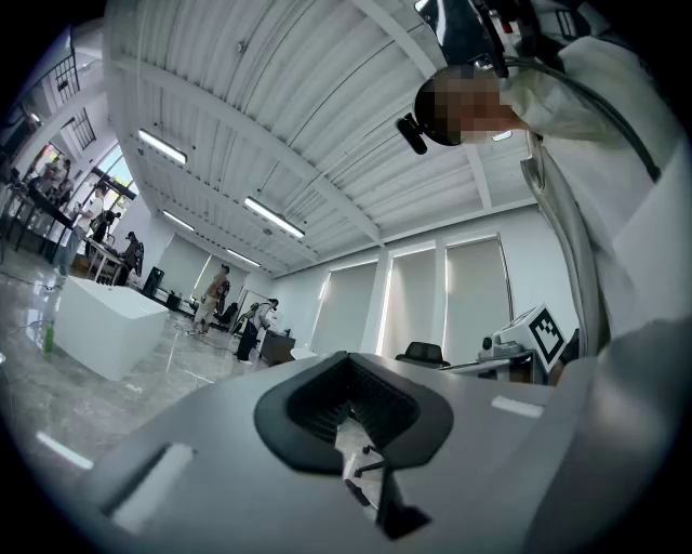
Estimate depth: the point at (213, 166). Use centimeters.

About 204.1 centimeters from the camera.

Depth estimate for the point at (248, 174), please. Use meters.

2.201 meters from the camera.

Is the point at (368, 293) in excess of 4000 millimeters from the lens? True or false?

False.

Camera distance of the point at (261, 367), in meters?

Somewhere near 2.864 meters.

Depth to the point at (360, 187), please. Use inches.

It's about 83.3 inches away.

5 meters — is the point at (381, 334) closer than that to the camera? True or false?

True.

